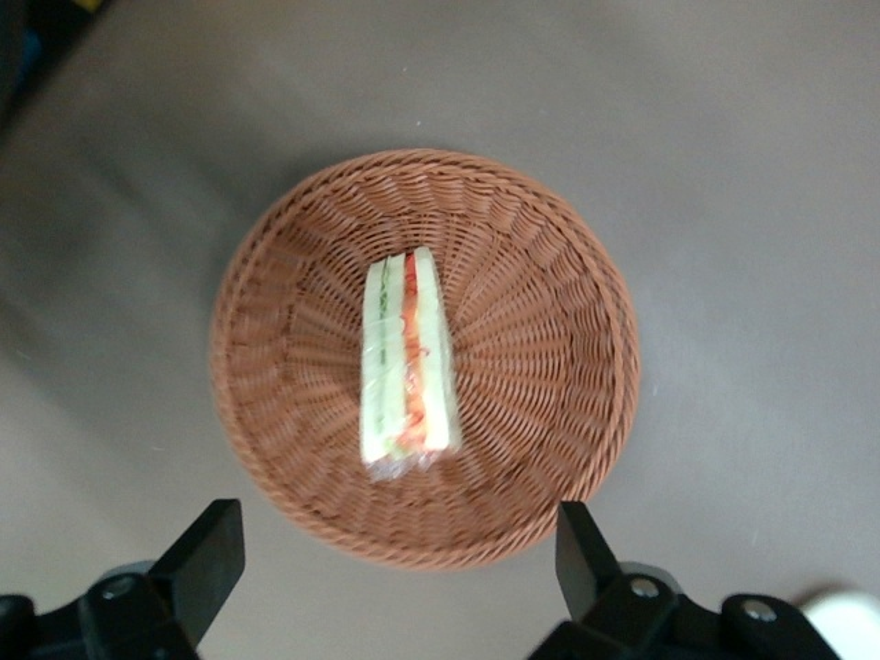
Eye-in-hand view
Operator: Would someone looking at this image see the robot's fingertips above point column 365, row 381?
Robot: no
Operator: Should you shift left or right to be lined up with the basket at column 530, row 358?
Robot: right
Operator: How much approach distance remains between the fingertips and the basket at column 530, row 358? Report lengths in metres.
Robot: about 0.230 m
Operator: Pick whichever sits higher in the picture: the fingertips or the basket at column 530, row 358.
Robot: the basket at column 530, row 358
